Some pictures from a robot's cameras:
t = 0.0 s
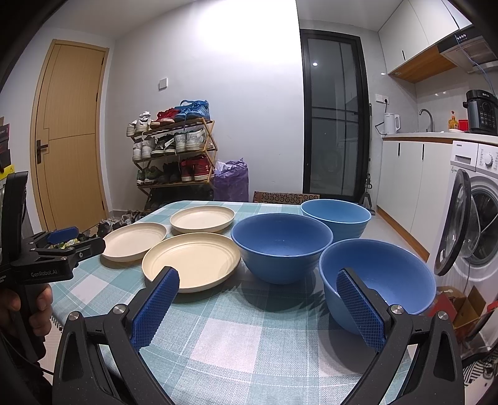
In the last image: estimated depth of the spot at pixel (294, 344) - 0.196 m.
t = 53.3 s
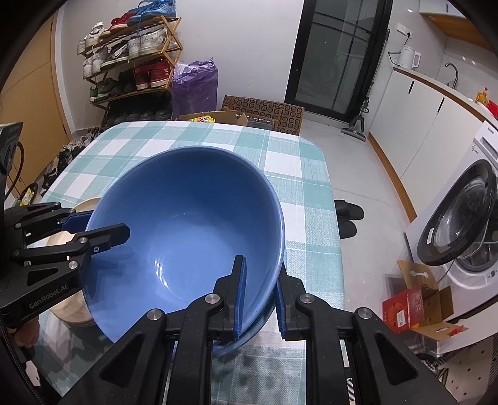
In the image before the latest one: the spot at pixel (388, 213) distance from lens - 1.621 m.
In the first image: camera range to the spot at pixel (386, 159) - 1.632 m.
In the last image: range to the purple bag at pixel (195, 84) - 0.712 m.
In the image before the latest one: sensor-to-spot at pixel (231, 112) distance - 1.292 m.
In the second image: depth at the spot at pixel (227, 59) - 0.821 m.
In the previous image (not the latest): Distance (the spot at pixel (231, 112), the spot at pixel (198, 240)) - 1.204 m.
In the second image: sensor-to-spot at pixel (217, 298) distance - 0.077 m.
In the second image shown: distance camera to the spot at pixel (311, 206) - 0.322 m.
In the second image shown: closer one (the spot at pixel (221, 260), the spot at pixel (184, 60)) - The spot at pixel (221, 260).
